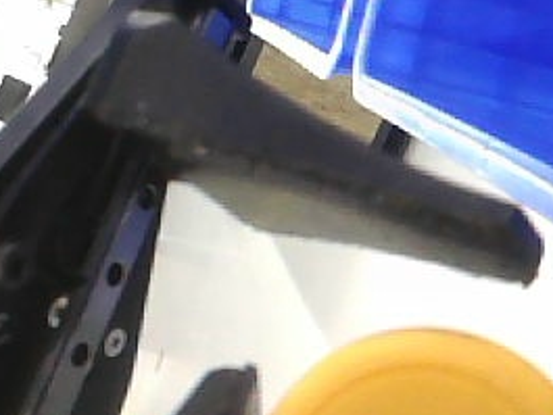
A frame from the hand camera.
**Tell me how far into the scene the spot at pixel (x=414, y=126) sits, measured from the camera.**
44.1 centimeters.

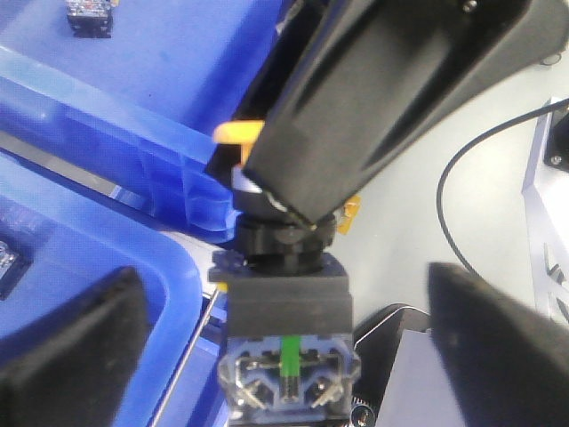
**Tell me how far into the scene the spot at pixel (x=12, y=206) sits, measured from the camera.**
19.7 centimeters.

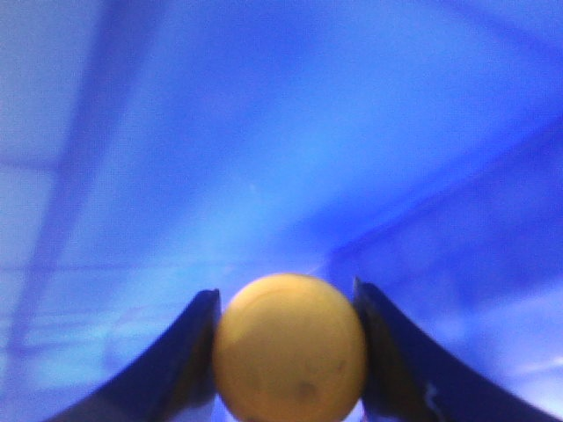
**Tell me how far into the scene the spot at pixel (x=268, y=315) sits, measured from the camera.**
10.5 centimeters.

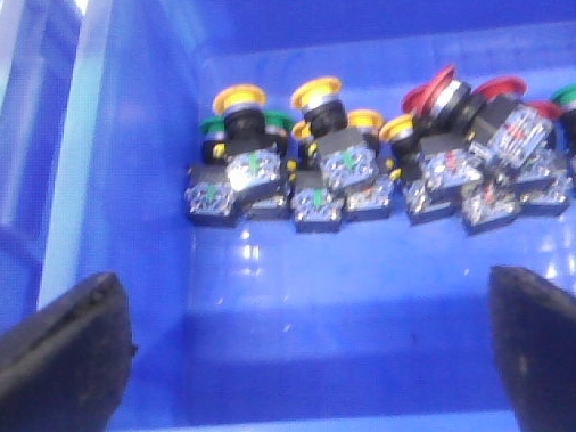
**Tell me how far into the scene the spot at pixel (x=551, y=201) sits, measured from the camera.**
36.9 centimeters.

